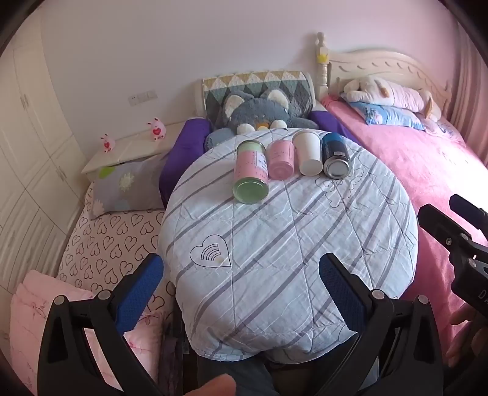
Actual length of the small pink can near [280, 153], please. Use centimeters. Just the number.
8.7
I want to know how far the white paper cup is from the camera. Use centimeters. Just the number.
38.6
